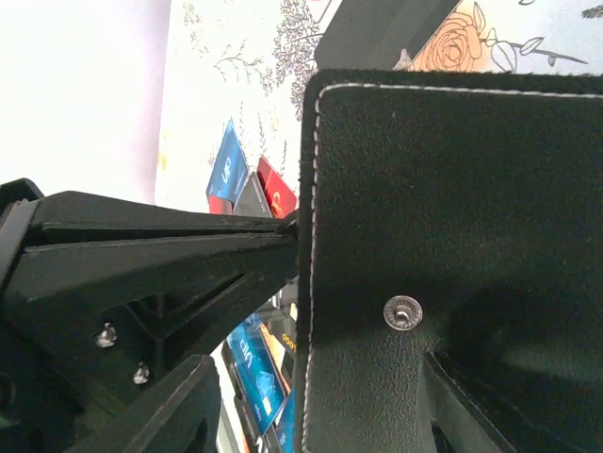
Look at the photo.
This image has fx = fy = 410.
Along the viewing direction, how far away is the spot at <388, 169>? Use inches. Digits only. 3.4
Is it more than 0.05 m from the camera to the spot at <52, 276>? Yep
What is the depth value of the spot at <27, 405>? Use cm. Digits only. 9.9
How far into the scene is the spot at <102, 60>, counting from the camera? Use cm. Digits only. 46.7
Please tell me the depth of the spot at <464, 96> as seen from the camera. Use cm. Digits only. 7.9
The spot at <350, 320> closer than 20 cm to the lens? Yep
